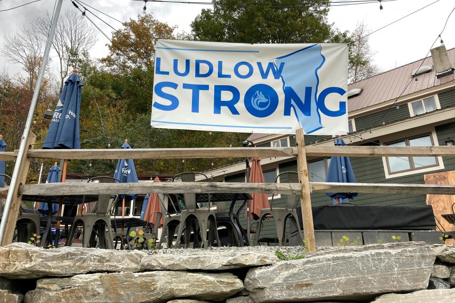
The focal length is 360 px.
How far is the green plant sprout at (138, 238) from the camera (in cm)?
368.4
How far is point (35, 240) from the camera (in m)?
4.033
